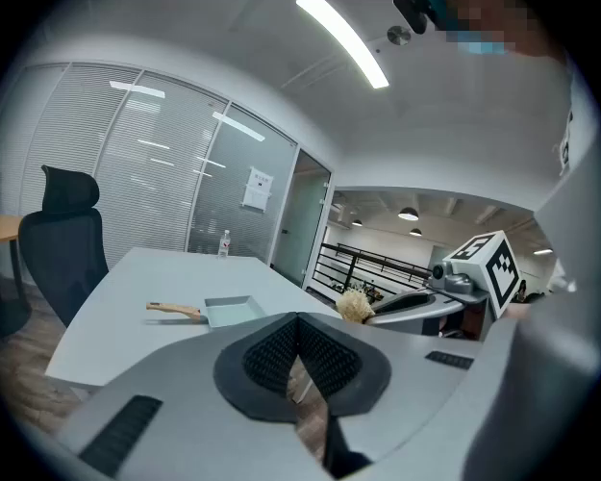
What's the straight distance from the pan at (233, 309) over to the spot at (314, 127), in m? 2.531 m
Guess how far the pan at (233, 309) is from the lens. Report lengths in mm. 453 mm
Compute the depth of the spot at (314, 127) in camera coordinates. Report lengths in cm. 192.0 cm
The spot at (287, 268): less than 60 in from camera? no
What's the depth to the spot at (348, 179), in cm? 227.9 cm
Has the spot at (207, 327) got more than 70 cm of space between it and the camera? no
